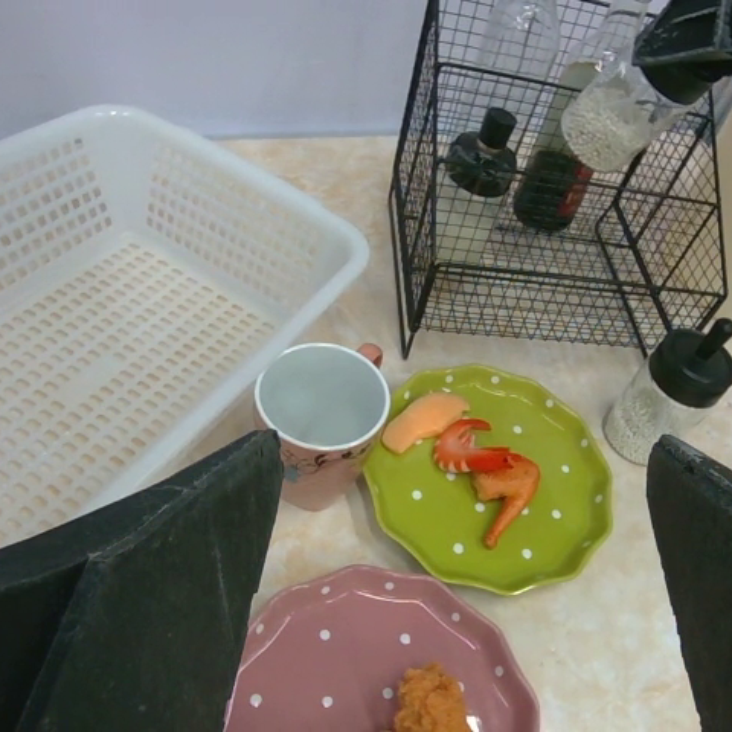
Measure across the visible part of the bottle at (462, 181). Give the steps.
Physical size ≈ 5.5 cm
Edge pixels: (440, 172), (502, 197)
Size in the image = √((502 − 440)² + (197 − 172)²) = 67 px
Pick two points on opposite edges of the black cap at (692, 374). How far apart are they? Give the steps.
Physical size ≈ 6.3 cm
Edge pixels: (691, 329), (693, 407)
Size in the image = √((693 − 691)² + (407 − 329)²) = 78 px
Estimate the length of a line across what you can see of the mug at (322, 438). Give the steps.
Physical size ≈ 11.3 cm
Edge pixels: (322, 343), (322, 508)
Size in the image = 508 − 343 = 165 px
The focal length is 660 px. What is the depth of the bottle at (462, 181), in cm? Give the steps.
Depth = focal length × physical size ÷ size in the image = 660 × 5.5 ÷ 67 = 54.2 cm
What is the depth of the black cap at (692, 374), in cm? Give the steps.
Depth = focal length × physical size ÷ size in the image = 660 × 6.3 ÷ 78 = 53.3 cm
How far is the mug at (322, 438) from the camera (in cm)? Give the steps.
Depth = focal length × physical size ÷ size in the image = 660 × 11.3 ÷ 165 = 45.2 cm
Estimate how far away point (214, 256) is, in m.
0.555
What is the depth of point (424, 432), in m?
0.507
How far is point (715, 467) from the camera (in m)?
0.118
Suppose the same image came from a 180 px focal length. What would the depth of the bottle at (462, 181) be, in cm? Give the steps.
Depth = focal length × physical size ÷ size in the image = 180 × 5.5 ÷ 67 = 14.8 cm
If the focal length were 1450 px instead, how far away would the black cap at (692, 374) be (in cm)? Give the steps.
Depth = focal length × physical size ÷ size in the image = 1450 × 6.3 ÷ 78 = 117.1 cm
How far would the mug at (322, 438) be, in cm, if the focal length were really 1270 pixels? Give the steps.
Depth = focal length × physical size ÷ size in the image = 1270 × 11.3 ÷ 165 = 87.0 cm
